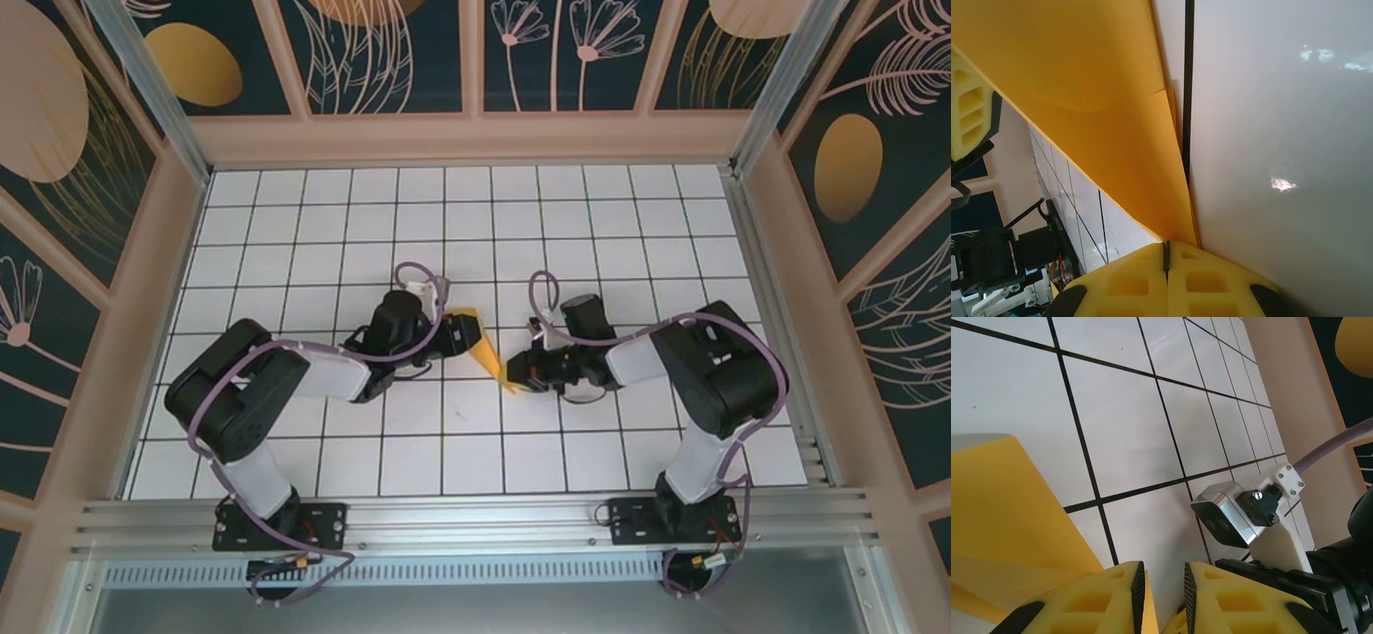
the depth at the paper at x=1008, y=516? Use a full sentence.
In camera coordinates, the paper at x=1008, y=516 has a depth of 12.0 centimetres.
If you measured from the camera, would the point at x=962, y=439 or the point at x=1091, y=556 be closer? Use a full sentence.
Between the point at x=962, y=439 and the point at x=1091, y=556, the one that comes first in depth is the point at x=962, y=439.
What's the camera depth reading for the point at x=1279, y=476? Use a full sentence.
The camera sees the point at x=1279, y=476 at a depth of 16.6 centimetres.
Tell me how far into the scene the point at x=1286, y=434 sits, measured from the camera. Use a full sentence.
The point at x=1286, y=434 is at a depth of 60.5 centimetres.
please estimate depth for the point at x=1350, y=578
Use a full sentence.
From the lens, the point at x=1350, y=578 is about 17.2 centimetres away.
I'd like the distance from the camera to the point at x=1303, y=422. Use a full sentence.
From the viewpoint of this photo, the point at x=1303, y=422 is 58.6 centimetres away.
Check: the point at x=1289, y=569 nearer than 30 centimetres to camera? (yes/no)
Yes
